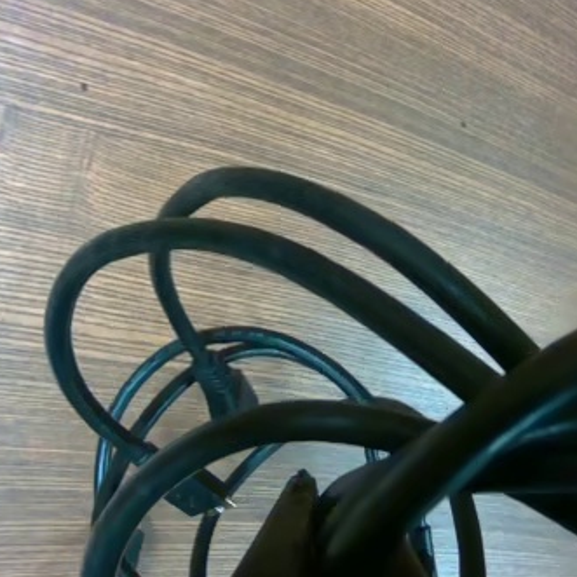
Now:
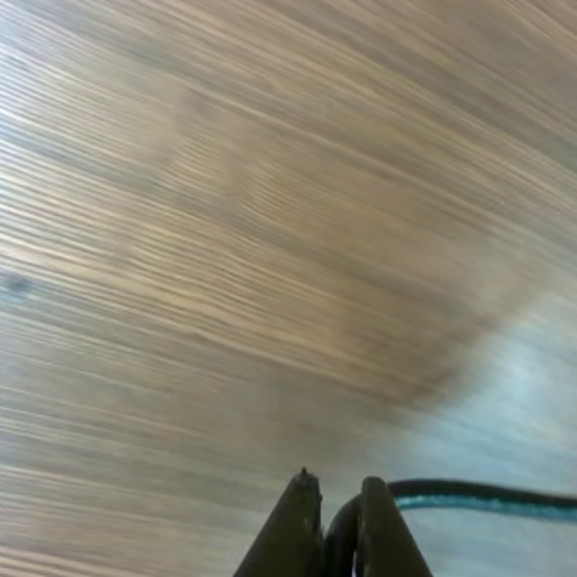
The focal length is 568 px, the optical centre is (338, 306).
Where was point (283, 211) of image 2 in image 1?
[128, 214]
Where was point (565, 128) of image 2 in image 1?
[405, 95]
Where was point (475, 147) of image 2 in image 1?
[316, 125]
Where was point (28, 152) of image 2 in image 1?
out of view
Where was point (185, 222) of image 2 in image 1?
[24, 239]
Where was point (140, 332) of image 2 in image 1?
out of view
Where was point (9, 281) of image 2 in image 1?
out of view
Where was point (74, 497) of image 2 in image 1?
out of view
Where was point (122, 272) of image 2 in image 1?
out of view
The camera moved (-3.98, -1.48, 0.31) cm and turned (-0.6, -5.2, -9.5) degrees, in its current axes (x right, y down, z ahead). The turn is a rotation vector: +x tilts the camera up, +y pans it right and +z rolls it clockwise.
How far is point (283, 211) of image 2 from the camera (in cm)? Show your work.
In image 1: (128, 214)
Lens distortion: small
With the camera's turn undone = (128, 214) rotated by (0.6, 5.2, 9.5) degrees = (202, 182)
Parallax in x = 202 − 283 = -81 px
Pixels from centre = 202 − 338 = -136 px
Depth = (focal length × move right − pixels from centre × move ahead) / parallax = (568 × (-3.98) − (-136) × 0.31) / (-81) = (-2260.64 − (-42.16)) / (-81) = -2218.48 / (-81) = 27.4 cm
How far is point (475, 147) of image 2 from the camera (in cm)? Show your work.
In image 1: (316, 125)
Lens distortion: small
With the camera's turn undone = (316, 125) rotated by (0.6, 5.2, 9.5) degrees = (398, 121)
Parallax in x = 398 − 475 = -77 px
Pixels from centre = 398 − 338 = 60 px
Depth = (focal length × move right − pixels from centre × move ahead) / parallax = (568 × (-3.98) − 60 × 0.31) / (-77) = (-2260.64 − 18.6) / (-77) = -2279.24 / (-77) = 29.6 cm
